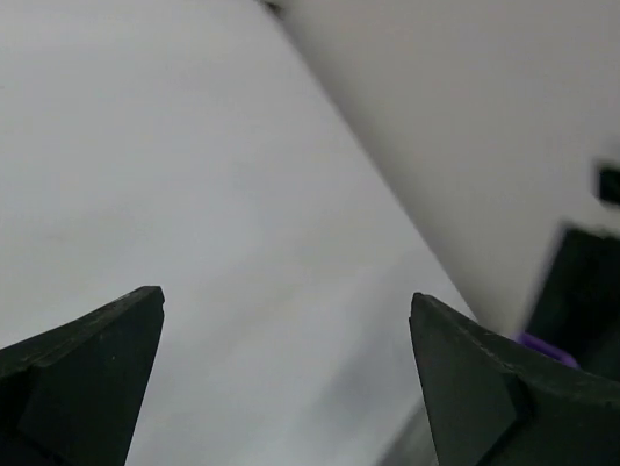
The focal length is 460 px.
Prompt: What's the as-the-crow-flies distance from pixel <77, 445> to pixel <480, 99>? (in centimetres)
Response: Around 74.8 cm

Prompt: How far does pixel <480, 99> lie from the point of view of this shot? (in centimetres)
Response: Around 72.3 cm

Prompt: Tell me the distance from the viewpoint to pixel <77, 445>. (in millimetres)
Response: Around 93 mm

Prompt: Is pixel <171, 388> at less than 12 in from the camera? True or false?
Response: False

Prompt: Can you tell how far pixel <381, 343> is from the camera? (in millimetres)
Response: Around 621 mm

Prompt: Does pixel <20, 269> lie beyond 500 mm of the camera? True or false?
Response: False

